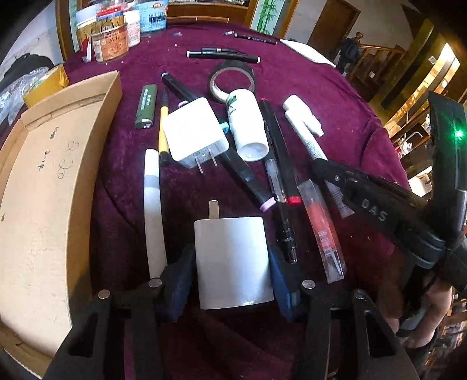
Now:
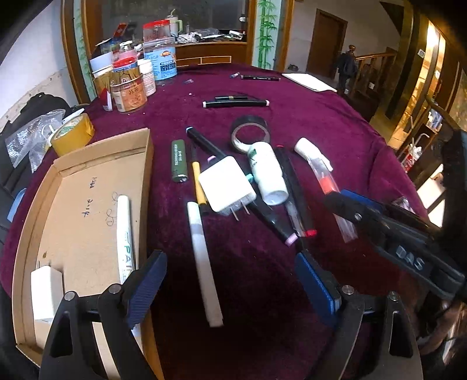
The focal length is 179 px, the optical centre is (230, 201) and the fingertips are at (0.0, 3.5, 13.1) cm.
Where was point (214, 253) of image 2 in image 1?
[169, 213]
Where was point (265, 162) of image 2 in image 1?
[244, 109]
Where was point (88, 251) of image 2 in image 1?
[38, 210]
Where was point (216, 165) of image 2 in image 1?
[185, 107]
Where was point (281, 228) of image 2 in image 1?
[256, 189]
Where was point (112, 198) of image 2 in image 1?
[68, 147]
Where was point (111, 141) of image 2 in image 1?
[77, 87]
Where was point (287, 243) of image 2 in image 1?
[263, 208]
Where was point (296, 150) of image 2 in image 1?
[284, 111]
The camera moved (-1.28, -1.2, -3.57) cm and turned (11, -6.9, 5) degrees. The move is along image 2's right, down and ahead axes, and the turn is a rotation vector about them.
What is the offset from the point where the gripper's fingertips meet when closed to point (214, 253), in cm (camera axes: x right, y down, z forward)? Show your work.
Match in image 1: (169, 213)
Lens distortion: small
Corrected for the turn = (169, 213) rotated by (-11, 6.9, -5) degrees = (193, 252)
Disparity in x = 193 - 214 = -21 px
Pixels from centre = 193 - 230 = -37 px
Depth = (focal length × move right - pixels from centre × move ahead) / disparity = (179 × (-1.28) - (-37) × (-3.57)) / (-21) = (-229.12 - 132.09) / (-21) = -361.21 / (-21) = 17.2 cm
Right of the camera = (x - centre x) × depth / focal length = (214 - 230) × 17.2 / 179 = -1.5 cm
Down from the camera = (y - centre y) × depth / focal length = (253 - 201) × 17.2 / 179 = 5.0 cm
From the fingertips = (right, down, depth) - fingertips = (-1.5, 5.0, 17.2) - (0.0, 3.5, 13.1) = (-1.5, 1.5, 4.1) cm
Between the fingers? no
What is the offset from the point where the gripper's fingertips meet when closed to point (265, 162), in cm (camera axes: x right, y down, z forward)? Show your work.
Match in image 1: (244, 109)
Lens distortion: too large to triangulate
Estimated depth ≈ 20.4 cm
Right of the camera ≈ 4.0 cm
Down from the camera ≈ -4.6 cm
From the fingertips = (right, down, depth) - fingertips = (4.0, -4.6, 20.4) - (0.0, 3.5, 13.1) = (4.0, -8.1, 7.3) cm
Between the fingers? no
